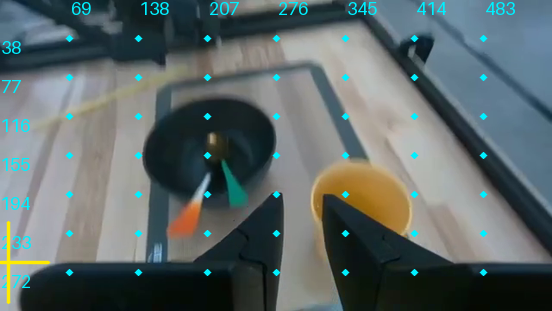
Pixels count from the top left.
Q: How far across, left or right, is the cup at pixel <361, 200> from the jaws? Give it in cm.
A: Approximately 7.2 cm right.
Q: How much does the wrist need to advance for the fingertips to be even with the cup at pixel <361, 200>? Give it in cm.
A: Still 15.0 cm.
